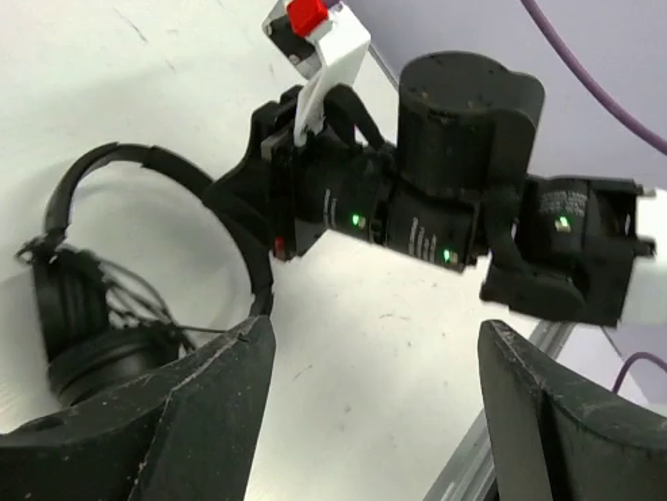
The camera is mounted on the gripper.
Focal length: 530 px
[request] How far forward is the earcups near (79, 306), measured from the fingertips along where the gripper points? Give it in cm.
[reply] Roughly 8.5 centimetres.
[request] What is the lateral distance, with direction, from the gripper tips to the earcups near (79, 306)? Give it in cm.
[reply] 16.8 centimetres left.
